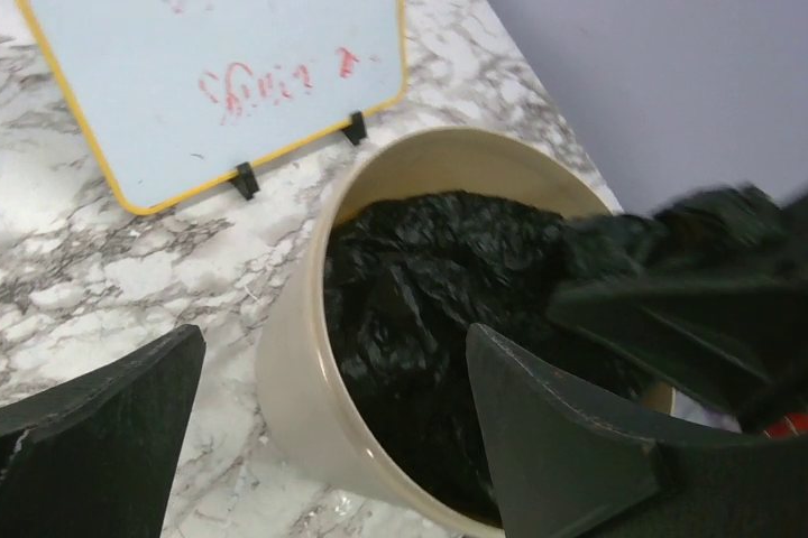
The left-right offset of the round cream plastic bin seen at x=456, y=157 with respect to the end effector is 75 millimeters to the right.
The axial distance from the jaws to the round cream plastic bin seen at x=456, y=157 is 188 millimeters.
